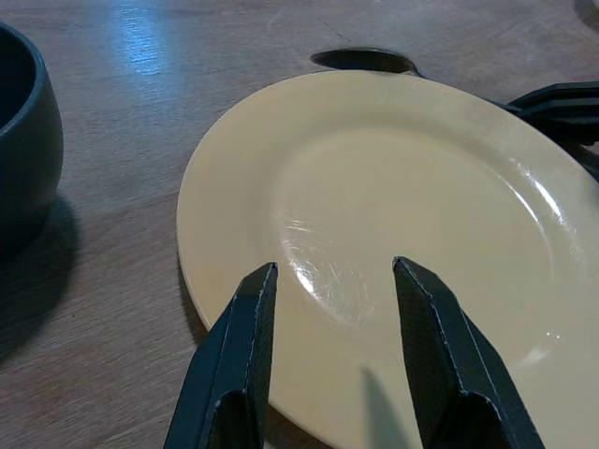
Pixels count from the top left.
[request] What's the distance from my viewpoint to pixel (x=36, y=62)?
[1] 5.7 cm
[2] 12.1 cm
[3] 25.8 cm
[reply] 2
[request] Let me know the depth of pixel (x=232, y=263).
[1] 14.3 cm
[2] 8.2 cm
[3] 25.0 cm
[4] 4.7 cm
[reply] 1
[request] Given pixel (x=243, y=250) and pixel (x=92, y=30), return the one farther from the camera.
[1] pixel (x=92, y=30)
[2] pixel (x=243, y=250)
[reply] 1
[request] distance from camera to pixel (x=486, y=274)?
[1] 10.9 cm
[2] 16.3 cm
[3] 7.3 cm
[reply] 2
[request] I'd like the distance from the camera to pixel (x=510, y=410).
[1] 2.5 cm
[2] 3.9 cm
[3] 1.6 cm
[4] 6.1 cm
[reply] 4
